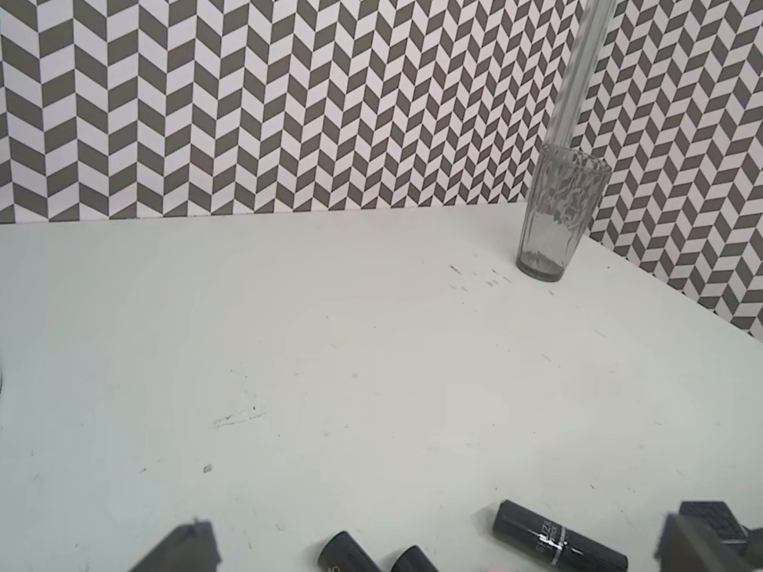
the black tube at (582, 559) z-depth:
29.4 cm
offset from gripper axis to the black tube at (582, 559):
9.1 cm right, 19.4 cm down
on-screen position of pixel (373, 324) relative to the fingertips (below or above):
above
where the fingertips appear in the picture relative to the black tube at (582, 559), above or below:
above
